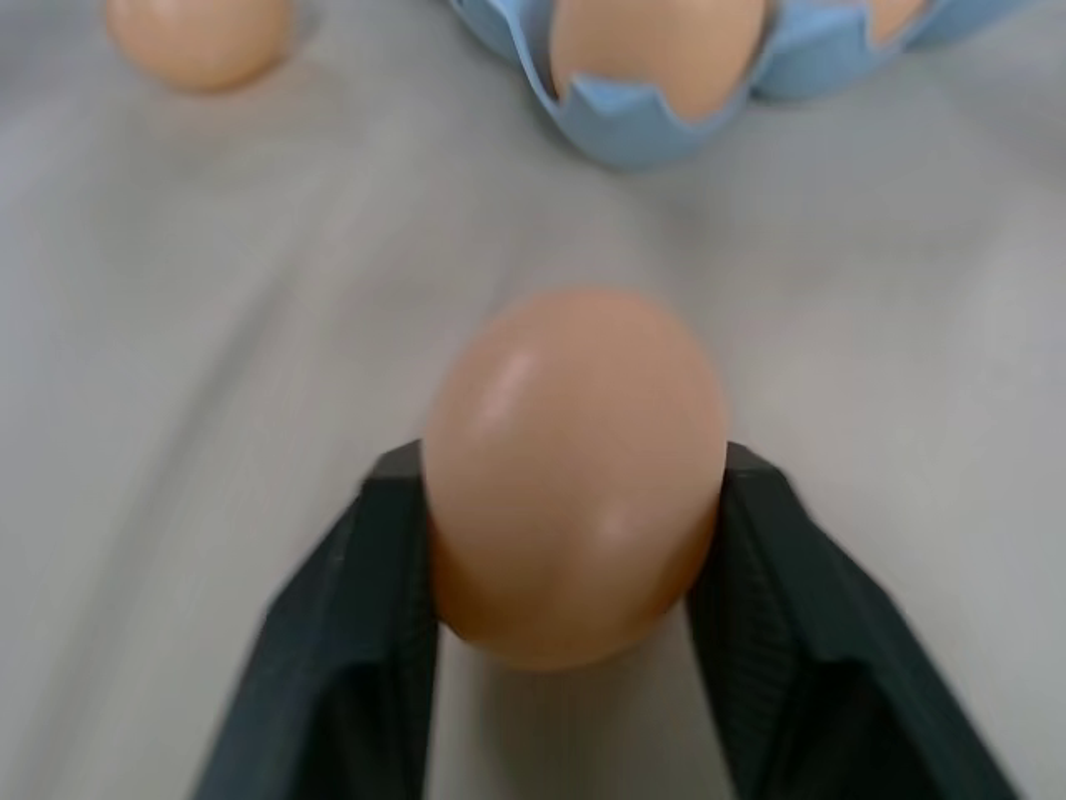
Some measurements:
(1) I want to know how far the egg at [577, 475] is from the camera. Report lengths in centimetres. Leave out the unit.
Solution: 6.9
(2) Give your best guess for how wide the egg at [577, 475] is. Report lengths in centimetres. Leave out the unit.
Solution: 3.3
